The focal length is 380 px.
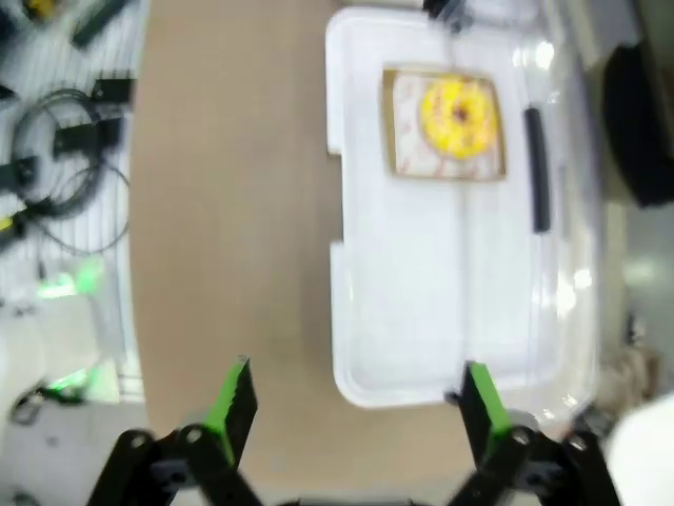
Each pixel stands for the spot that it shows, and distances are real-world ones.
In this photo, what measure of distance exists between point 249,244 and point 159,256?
11.0cm

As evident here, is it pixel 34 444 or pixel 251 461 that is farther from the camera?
pixel 34 444

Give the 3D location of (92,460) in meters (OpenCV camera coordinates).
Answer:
(-1.052, 0.848, 1.241)

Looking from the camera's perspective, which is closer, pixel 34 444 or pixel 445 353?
pixel 445 353

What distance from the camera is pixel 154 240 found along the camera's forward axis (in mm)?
414

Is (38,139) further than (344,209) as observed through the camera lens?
Yes

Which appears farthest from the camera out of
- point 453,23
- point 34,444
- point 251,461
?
point 34,444

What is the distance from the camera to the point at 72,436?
1.23 metres

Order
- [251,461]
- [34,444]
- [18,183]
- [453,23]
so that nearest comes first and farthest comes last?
[453,23]
[251,461]
[18,183]
[34,444]

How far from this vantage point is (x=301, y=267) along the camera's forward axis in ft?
1.40

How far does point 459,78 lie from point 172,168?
356mm

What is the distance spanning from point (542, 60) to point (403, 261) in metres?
0.35

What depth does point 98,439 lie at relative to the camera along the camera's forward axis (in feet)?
4.10

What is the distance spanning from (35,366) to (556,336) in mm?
681

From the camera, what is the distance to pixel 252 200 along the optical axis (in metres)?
0.42

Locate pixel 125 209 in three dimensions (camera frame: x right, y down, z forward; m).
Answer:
(-0.339, -0.085, 0.545)

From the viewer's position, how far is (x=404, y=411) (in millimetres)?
443

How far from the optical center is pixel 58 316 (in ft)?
1.44

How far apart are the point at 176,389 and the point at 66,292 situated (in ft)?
0.86

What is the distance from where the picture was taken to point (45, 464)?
1.21 meters

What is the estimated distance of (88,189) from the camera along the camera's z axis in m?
0.53

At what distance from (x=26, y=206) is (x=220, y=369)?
46.6 cm

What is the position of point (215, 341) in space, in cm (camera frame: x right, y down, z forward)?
(-14.2, 9.2, 42.3)
